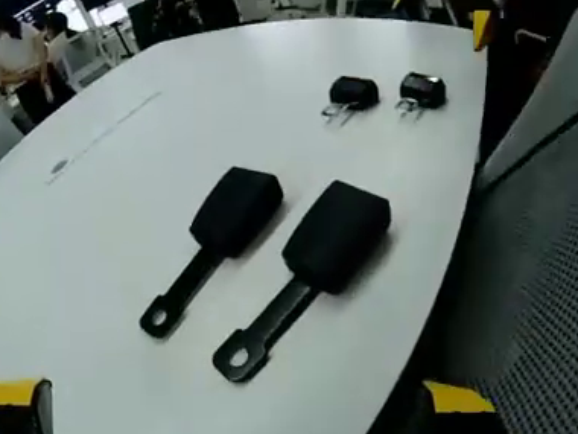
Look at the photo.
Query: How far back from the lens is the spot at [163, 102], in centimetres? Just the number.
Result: 46.6
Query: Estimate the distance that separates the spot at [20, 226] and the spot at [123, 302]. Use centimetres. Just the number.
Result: 27.9
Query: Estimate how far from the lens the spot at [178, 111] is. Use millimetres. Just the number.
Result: 424
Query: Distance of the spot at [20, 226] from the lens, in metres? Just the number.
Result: 0.343
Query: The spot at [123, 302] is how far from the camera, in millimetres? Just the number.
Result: 228
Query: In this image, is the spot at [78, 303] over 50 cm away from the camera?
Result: nope
